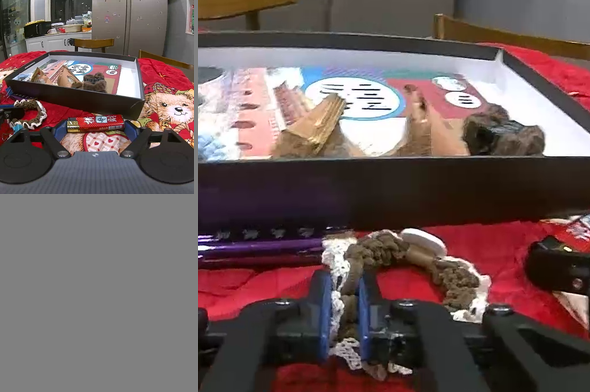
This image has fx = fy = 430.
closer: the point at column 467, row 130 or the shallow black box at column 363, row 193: shallow black box at column 363, row 193
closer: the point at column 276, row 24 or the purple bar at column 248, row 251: purple bar at column 248, row 251
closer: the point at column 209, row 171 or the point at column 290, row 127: point at column 209, row 171
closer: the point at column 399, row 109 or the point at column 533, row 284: point at column 533, row 284
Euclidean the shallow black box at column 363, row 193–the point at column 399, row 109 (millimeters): 149
